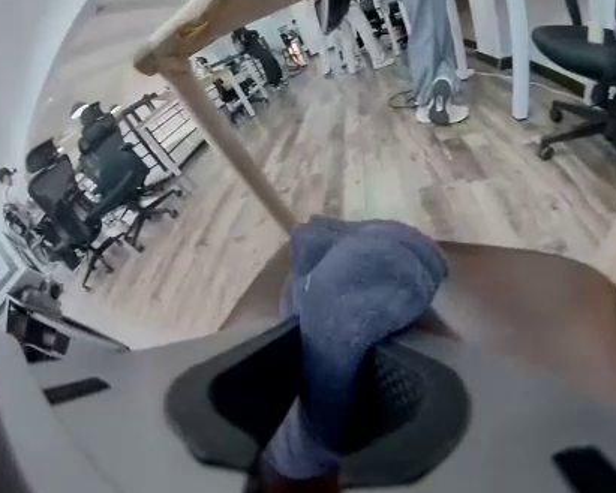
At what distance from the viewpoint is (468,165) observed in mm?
734

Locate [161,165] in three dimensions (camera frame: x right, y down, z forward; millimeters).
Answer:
(-1832, -940, 2442)

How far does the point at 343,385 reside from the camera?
88mm

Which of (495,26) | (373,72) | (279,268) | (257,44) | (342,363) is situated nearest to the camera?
(342,363)

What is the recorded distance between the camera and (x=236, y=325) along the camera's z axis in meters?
0.245

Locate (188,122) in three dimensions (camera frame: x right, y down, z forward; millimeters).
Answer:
(-1800, -1763, 2833)

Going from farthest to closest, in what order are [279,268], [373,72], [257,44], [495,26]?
[257,44] → [373,72] → [495,26] → [279,268]

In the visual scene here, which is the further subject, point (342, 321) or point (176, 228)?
point (176, 228)

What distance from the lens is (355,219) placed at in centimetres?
84.1

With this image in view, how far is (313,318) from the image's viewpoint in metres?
0.093

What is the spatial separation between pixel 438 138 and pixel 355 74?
6.605ft

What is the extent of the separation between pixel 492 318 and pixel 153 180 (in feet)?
11.065

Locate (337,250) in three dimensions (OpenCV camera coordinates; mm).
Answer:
(13, 2, 100)

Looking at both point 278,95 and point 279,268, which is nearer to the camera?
point 279,268

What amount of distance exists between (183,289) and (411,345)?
120.3 cm

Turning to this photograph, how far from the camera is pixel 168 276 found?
3.949 feet

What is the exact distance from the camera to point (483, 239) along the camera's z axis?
562 millimetres

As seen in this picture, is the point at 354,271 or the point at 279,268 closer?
the point at 354,271

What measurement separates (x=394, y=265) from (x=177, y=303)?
1179mm

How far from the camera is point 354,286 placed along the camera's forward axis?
0.297 feet

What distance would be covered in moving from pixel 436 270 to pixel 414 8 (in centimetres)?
110.5

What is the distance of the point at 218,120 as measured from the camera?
0.607 feet

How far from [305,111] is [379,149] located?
1259 millimetres
